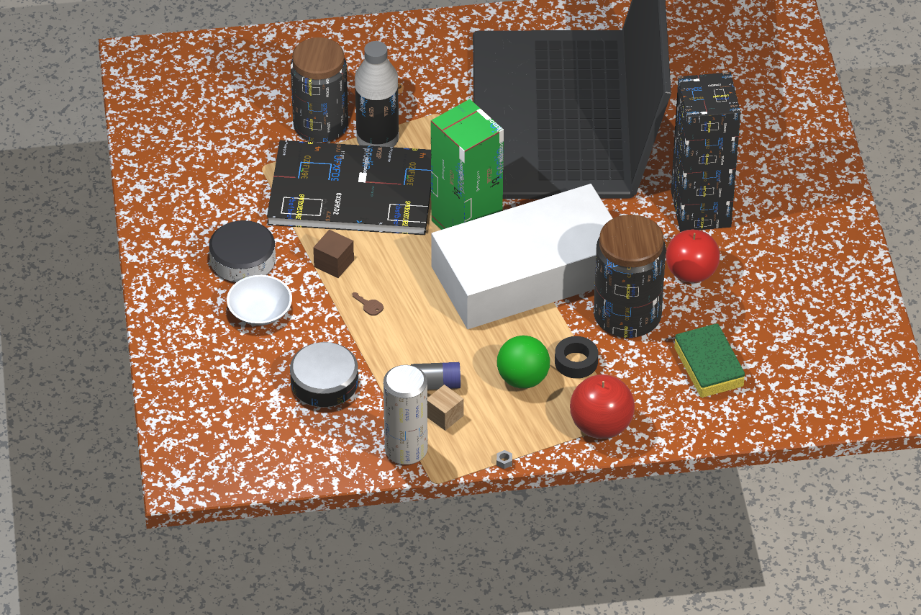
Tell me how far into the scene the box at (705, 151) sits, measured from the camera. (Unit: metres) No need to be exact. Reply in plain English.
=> 4.7 metres.
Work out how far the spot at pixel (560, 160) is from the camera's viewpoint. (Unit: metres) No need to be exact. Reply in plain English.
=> Roughly 4.8 metres from the viewpoint.
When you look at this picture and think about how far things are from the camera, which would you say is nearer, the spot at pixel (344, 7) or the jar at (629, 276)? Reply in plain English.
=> The jar at (629, 276) is in front.
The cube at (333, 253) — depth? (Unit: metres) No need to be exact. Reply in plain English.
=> 4.7 metres from the camera.
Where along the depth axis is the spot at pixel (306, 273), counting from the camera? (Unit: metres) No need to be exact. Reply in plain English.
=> I'd estimate 4.7 metres.
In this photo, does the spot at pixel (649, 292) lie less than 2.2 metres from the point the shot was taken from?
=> Nope
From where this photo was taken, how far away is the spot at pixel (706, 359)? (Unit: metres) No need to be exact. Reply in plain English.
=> Approximately 4.6 metres.
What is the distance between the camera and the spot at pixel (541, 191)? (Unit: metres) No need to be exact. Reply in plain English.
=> Roughly 4.8 metres.
